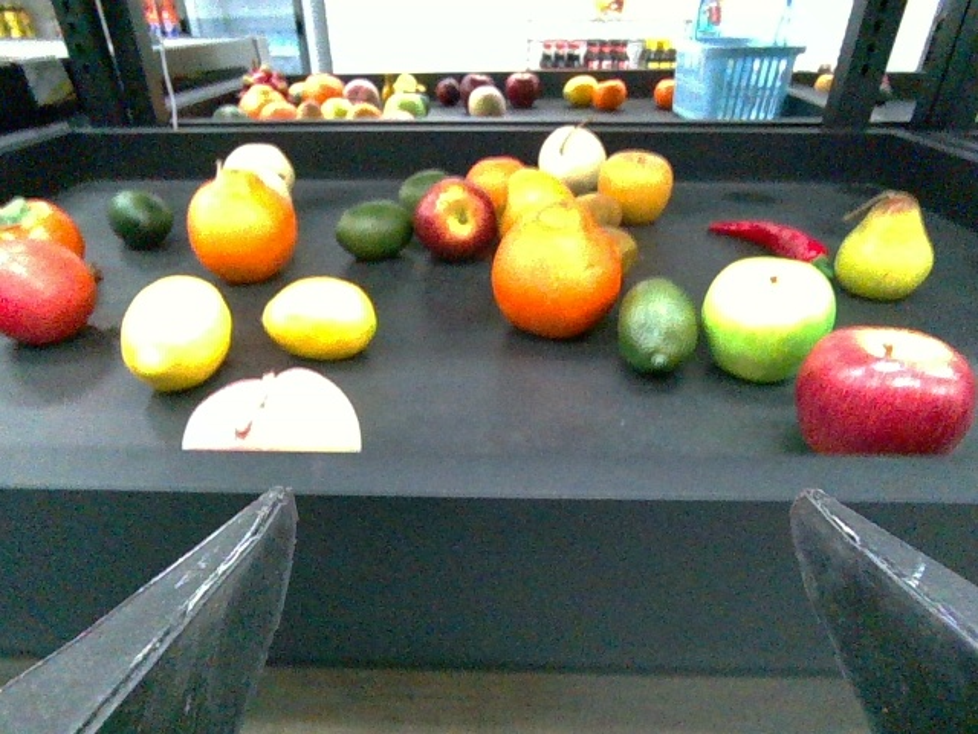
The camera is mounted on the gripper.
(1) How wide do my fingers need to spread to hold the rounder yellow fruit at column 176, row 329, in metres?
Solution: 0.068 metres.
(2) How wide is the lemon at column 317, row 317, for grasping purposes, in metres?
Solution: 0.082 metres.
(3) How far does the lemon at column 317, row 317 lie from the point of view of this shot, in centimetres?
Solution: 42.7 centimetres.
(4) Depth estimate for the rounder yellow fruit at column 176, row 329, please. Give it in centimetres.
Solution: 39.0 centimetres.
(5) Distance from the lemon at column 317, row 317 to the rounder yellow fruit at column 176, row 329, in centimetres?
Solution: 9.0 centimetres.
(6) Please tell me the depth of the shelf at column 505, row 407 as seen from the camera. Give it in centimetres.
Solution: 40.3 centimetres.
